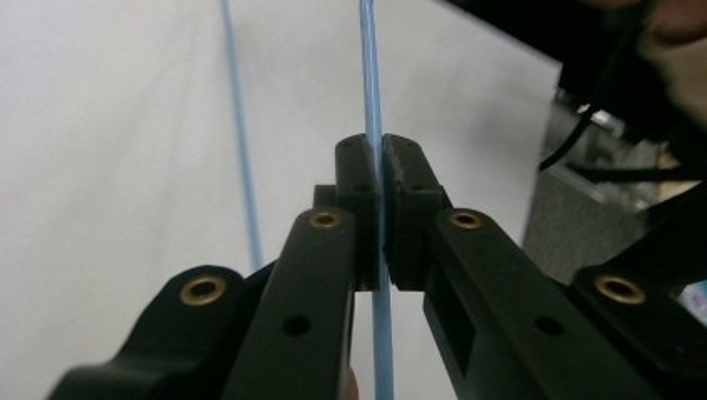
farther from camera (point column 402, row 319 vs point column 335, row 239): point column 402, row 319
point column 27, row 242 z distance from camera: 19.1cm
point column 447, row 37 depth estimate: 37.9cm
